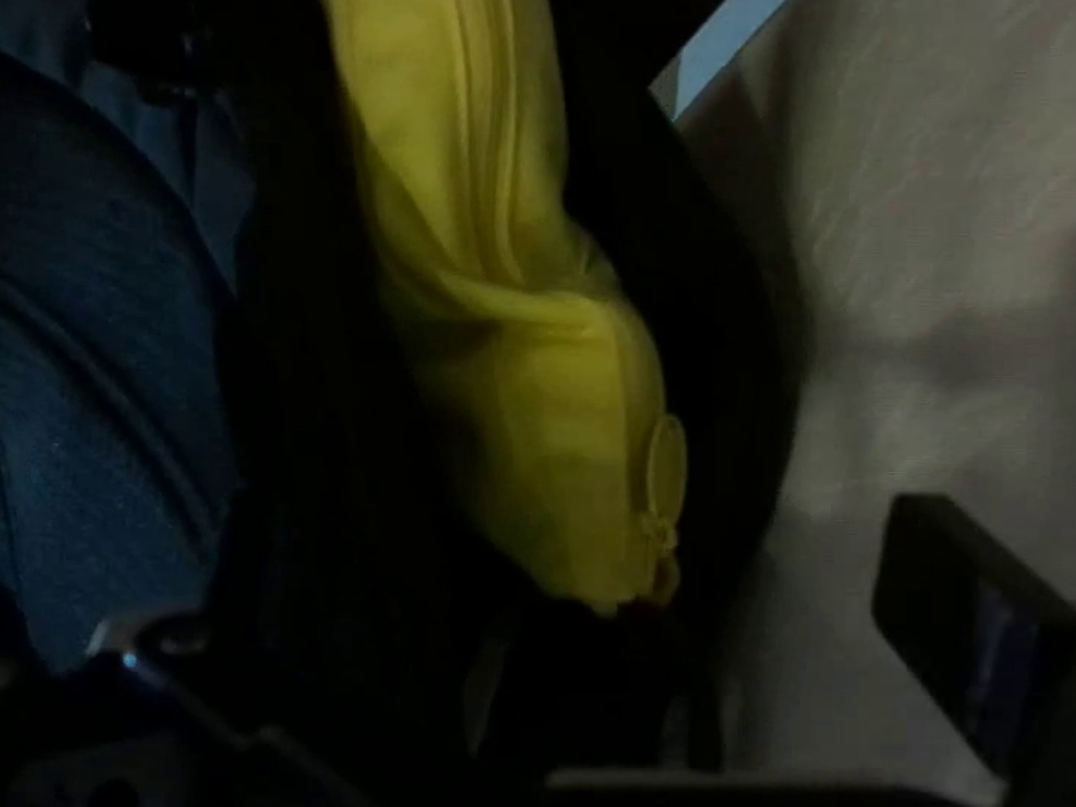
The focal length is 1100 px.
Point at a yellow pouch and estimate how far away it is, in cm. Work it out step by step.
Position in the image: (490, 254)
Endpoints: (378, 288), (580, 226)
Apparent size = sqrt((580 - 378)^2 + (288 - 226)^2) = 211 px
Actual size ≈ 5.1 cm
Distance = focal length * actual size / apparent size = 1100 * 5.1 / 211 = 26.6 cm
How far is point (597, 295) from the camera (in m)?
0.245
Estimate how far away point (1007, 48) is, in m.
0.253
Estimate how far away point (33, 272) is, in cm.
33.7
